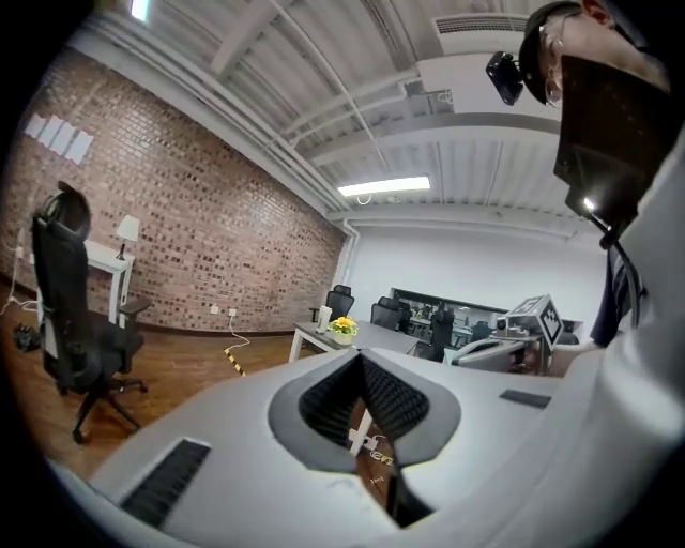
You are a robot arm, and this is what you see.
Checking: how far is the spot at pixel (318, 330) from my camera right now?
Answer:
The camera sees the spot at pixel (318, 330) at a depth of 1.111 meters.
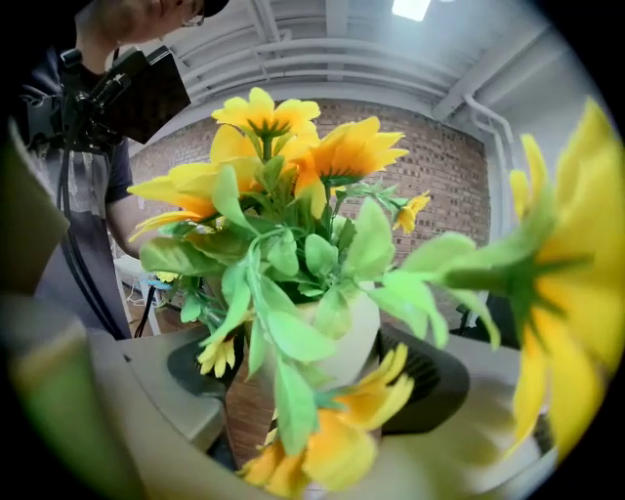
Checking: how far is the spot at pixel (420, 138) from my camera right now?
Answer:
The camera sees the spot at pixel (420, 138) at a depth of 0.981 meters.
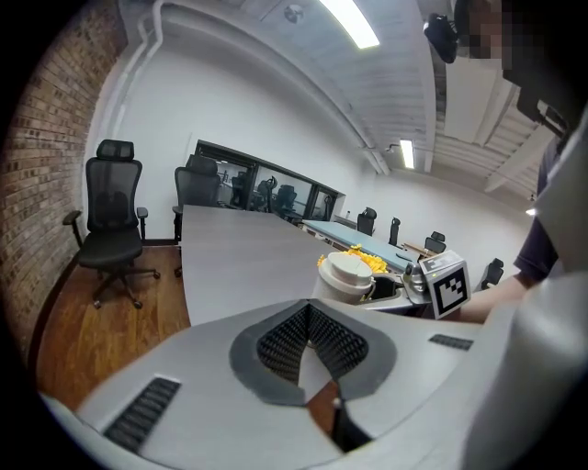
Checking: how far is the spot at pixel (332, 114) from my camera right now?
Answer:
The camera sees the spot at pixel (332, 114) at a depth of 1.769 meters.
